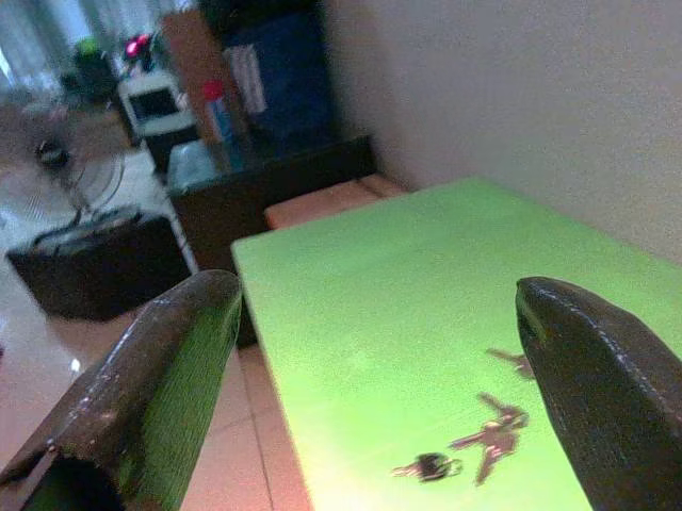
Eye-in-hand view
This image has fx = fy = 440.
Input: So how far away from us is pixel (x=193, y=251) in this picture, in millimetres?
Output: 1051 mm
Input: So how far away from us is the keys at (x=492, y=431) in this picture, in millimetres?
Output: 347 mm
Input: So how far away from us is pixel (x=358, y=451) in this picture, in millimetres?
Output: 352 mm
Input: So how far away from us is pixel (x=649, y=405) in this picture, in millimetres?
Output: 61 mm
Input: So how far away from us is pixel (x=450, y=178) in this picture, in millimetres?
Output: 849 mm
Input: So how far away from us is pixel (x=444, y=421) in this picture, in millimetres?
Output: 364 mm
